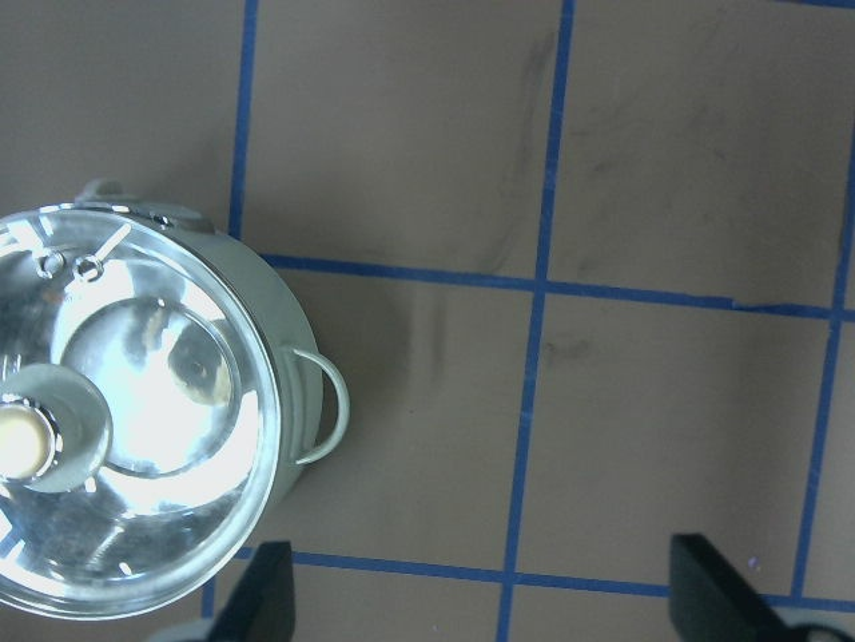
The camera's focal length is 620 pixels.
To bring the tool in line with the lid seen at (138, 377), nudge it left.
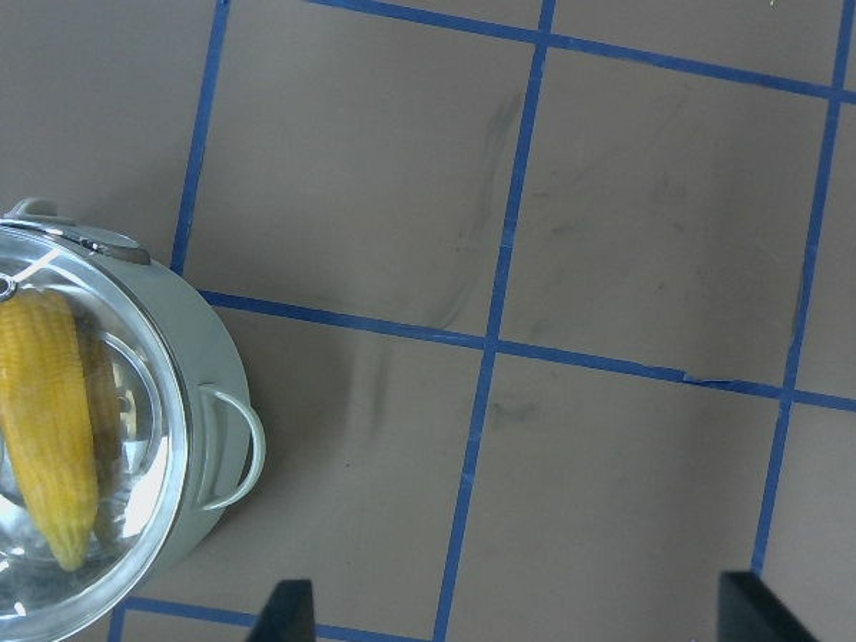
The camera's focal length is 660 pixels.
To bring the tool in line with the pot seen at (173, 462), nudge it left.
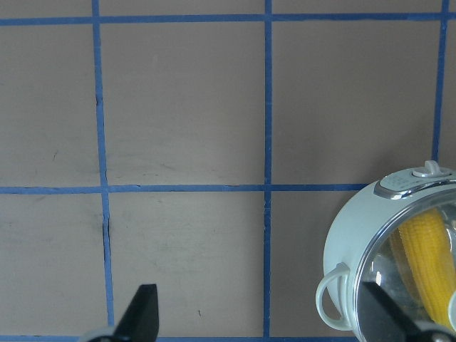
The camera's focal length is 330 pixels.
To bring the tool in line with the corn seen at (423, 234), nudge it right.
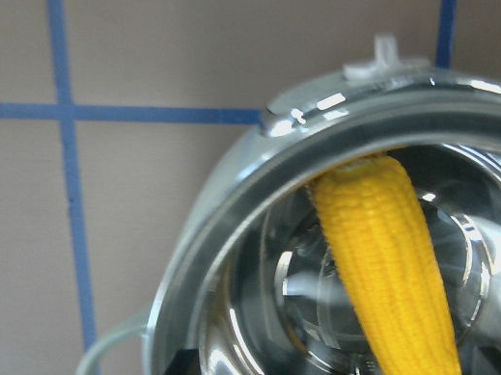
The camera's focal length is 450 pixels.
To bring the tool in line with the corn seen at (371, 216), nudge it right.
